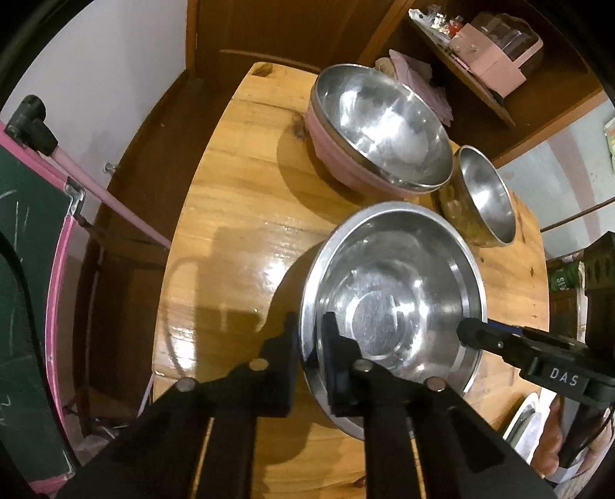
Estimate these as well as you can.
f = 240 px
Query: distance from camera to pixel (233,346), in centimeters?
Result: 13.8 cm, roughly.
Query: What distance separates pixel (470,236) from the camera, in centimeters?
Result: Pixel (470,236) sits about 18.8 cm away.
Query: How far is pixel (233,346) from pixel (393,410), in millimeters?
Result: I get 110 mm.
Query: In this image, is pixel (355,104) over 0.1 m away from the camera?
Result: Yes.
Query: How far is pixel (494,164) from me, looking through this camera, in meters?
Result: About 0.533 m from the camera.
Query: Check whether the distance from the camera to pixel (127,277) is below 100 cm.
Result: Yes.
